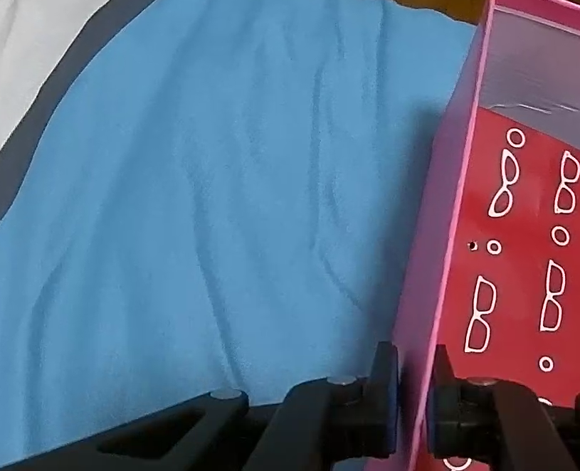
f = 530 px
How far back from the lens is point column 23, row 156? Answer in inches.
~10.8 inches
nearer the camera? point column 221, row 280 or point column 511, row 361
Point column 511, row 361
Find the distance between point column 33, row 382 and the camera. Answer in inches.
~8.5 inches
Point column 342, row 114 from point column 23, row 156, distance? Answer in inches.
~7.3 inches
